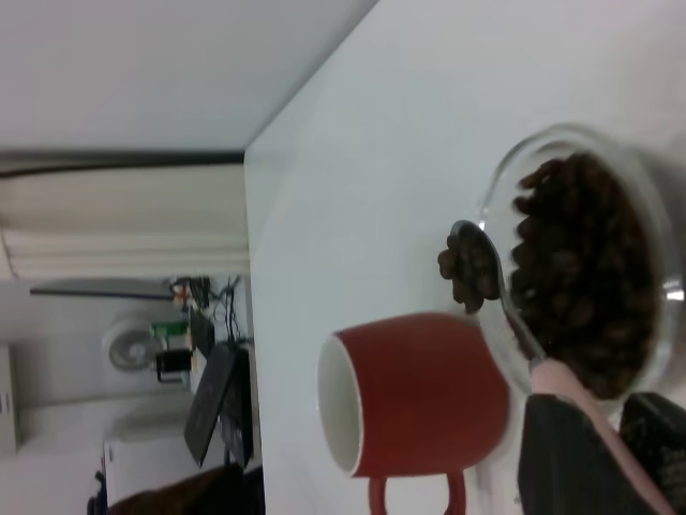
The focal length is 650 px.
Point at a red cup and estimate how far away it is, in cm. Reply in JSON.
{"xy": [413, 388], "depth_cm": 33.5}
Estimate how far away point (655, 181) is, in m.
0.26
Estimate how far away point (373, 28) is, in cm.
50.2
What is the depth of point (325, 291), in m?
0.65
